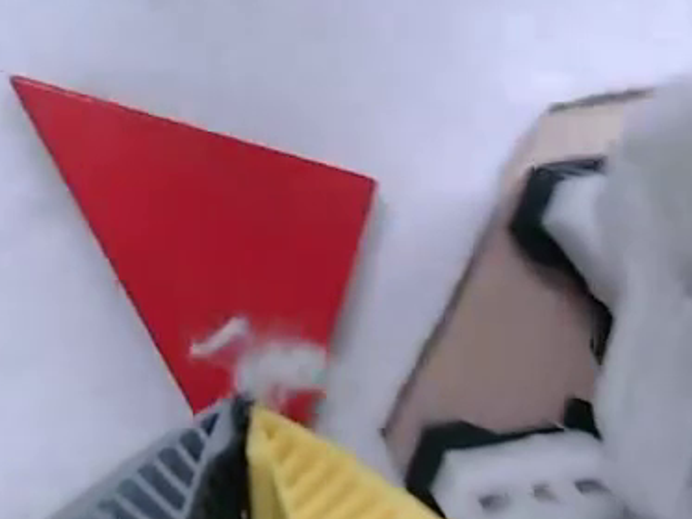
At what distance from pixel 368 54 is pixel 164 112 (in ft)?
0.127

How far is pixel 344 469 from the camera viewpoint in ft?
0.355

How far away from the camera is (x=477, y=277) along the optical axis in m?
0.157

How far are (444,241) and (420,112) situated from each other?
0.079 ft

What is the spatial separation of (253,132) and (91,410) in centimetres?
5.9

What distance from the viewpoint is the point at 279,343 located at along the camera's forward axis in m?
0.150

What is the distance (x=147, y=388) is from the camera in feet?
0.501

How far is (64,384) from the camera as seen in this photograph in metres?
0.152

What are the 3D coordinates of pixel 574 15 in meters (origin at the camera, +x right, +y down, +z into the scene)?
(0.041, -0.044, 0.157)

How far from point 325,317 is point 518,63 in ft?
0.191

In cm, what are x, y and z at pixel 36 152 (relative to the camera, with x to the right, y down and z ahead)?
(-5.7, -1.9, 15.1)

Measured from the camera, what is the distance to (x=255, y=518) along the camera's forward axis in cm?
11.3

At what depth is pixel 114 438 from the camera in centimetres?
15.2

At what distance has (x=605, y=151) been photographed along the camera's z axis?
158 mm

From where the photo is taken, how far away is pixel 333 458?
110 mm

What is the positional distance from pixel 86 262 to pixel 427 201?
0.210 ft

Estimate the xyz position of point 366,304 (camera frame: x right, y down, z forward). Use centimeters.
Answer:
(0.4, 0.8, 15.5)

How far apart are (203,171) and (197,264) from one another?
1.7 cm
